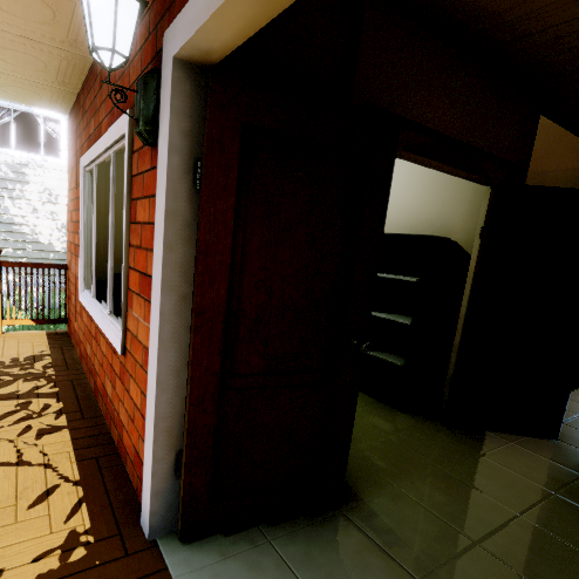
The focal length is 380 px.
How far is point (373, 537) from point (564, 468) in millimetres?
1967

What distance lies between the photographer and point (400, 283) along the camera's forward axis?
4.10m

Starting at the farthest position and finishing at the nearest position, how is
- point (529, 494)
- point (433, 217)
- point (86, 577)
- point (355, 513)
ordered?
point (433, 217)
point (529, 494)
point (355, 513)
point (86, 577)

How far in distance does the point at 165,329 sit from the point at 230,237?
49 cm

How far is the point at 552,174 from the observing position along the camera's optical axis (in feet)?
20.3

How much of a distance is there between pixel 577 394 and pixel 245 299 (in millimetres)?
5166

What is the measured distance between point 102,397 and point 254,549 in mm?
1771

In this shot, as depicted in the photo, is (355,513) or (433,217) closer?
(355,513)

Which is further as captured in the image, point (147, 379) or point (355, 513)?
point (355, 513)

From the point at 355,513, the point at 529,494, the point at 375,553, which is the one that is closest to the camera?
the point at 375,553

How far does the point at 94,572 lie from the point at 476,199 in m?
3.81

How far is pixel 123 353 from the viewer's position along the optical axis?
2.20 m

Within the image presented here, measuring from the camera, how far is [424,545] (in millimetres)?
1933

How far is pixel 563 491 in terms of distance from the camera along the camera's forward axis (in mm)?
2647

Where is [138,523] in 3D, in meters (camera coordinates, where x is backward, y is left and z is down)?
(-1.77, 0.77, 1.20)

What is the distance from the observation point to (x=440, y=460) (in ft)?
9.32

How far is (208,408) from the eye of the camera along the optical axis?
5.48 feet

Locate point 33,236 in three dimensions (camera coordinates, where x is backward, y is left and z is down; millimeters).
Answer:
(-11185, 8004, -1634)

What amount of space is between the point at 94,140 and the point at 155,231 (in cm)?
209

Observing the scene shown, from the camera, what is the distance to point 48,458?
2.17 meters

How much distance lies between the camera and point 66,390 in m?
3.14

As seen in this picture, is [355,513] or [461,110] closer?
[355,513]

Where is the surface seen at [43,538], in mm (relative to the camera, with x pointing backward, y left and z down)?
(-1590, 1155, 1172)
